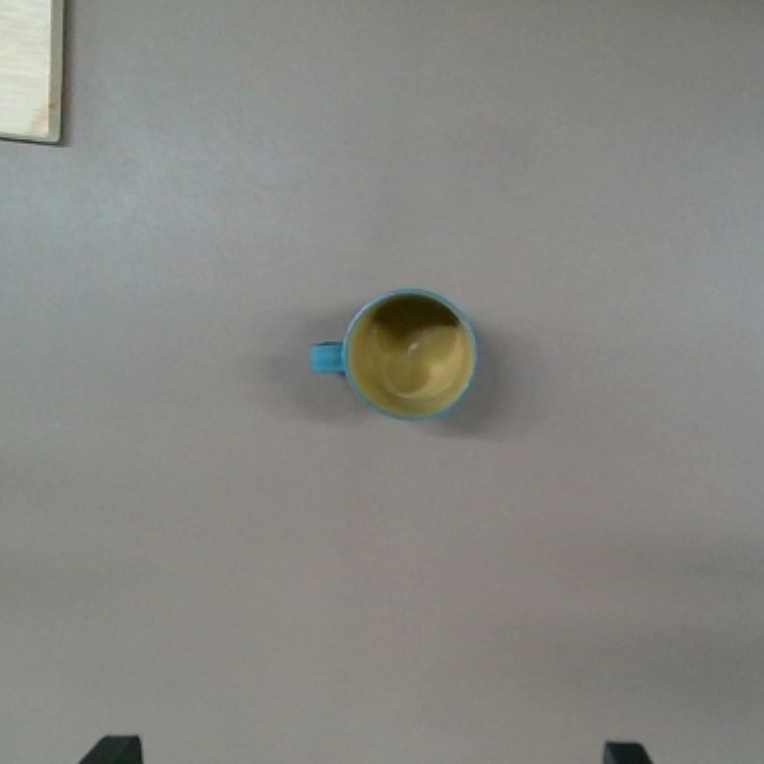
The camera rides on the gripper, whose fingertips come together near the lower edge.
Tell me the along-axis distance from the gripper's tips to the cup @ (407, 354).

Still 42.6 cm.

